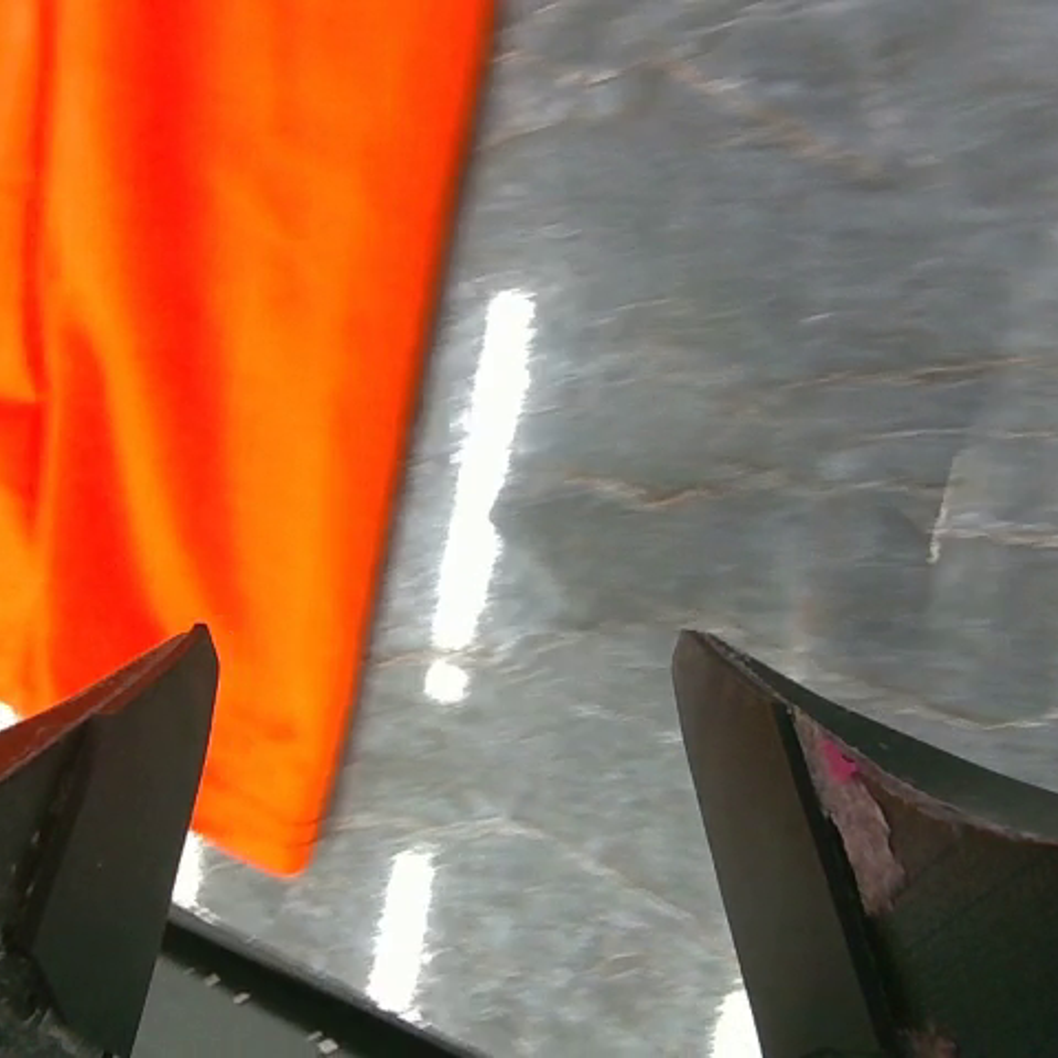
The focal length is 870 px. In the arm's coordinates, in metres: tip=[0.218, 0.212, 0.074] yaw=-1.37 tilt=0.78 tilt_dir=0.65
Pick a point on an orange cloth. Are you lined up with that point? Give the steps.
Orange cloth: pixel (137, 232)
Spot straight below the gripper: (550, 575)
Offset right in the picture ~ -0.105 m
Offset up in the picture ~ 0.084 m
Picture right, in the arm's axes = (cos(yaw), sin(yaw)) = (cos(-1.37), sin(-1.37)) = (0.199, -0.980)
Picture up, in the arm's axes = (-sin(yaw), cos(yaw)) = (0.980, 0.199)
Move = offset right * picture right + offset up * picture up = -0.105 * (0.199, -0.980) + 0.084 * (0.980, 0.199) = (0.061, 0.120) m
Target = tip + move = (0.218, 0.212) + (0.061, 0.120) = (0.279, 0.332) m
Distance to move = sqrt(0.061**2 + 0.120**2) = 0.135 m
Lined up (within 0.02 m)? 0.135 >= 0.02, so no
